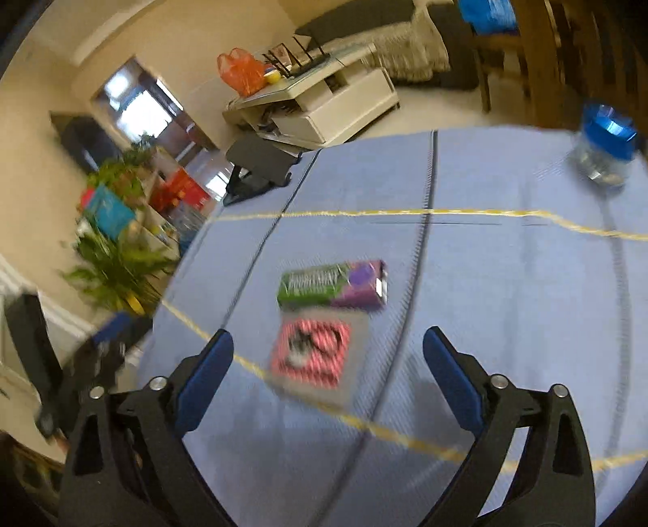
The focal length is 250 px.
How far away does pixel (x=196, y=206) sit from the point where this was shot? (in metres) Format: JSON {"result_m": 1.85}
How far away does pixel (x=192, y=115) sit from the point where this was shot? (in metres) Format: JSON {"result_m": 2.50}
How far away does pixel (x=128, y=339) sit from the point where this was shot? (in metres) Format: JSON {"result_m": 0.14}
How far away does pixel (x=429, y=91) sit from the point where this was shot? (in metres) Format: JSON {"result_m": 1.22}
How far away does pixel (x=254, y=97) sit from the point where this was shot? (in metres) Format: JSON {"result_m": 1.30}
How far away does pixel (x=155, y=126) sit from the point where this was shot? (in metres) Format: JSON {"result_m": 2.37}
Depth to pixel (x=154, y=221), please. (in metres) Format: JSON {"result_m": 1.03}
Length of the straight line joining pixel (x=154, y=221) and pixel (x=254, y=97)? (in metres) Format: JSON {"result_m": 0.98}
